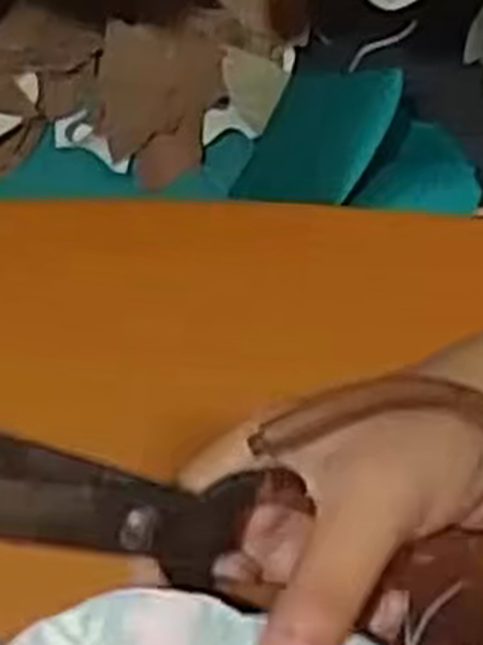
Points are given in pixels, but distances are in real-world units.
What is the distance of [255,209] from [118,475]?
0.366 m

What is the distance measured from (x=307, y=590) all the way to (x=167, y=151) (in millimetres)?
564

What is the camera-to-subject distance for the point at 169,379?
64.9cm

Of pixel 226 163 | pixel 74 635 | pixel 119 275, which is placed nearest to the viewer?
pixel 74 635

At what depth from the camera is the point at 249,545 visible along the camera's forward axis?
0.340 m

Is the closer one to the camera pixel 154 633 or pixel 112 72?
pixel 154 633

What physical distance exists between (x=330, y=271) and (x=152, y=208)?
0.106m

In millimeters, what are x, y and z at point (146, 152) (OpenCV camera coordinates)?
(-67, -120, 831)

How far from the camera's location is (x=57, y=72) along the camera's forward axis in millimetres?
833

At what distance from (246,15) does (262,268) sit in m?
0.235

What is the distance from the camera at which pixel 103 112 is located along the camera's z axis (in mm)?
835

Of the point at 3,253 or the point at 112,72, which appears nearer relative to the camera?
the point at 3,253

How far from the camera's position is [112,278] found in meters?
0.638

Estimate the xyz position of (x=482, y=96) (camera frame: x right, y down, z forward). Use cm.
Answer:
(16.6, -15.5, 79.4)

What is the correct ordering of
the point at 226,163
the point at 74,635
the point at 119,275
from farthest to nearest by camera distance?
the point at 226,163, the point at 119,275, the point at 74,635

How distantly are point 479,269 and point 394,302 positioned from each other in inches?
1.98

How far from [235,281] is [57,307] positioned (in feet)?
0.311

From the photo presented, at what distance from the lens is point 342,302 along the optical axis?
2.122ft

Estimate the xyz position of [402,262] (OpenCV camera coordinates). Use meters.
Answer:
(0.088, -0.033, 0.645)

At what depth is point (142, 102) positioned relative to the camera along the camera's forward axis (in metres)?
0.830

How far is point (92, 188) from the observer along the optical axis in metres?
0.804

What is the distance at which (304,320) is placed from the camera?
0.648 metres

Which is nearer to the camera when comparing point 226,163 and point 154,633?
point 154,633
